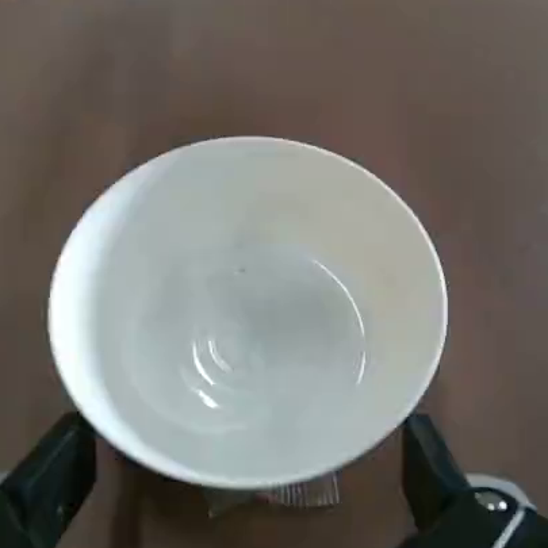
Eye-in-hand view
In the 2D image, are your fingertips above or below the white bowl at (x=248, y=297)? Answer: below
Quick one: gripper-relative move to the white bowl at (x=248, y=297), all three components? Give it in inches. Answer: left: 0.1, then up: 1.3, then forward: 1.0
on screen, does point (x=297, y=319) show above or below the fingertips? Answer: above
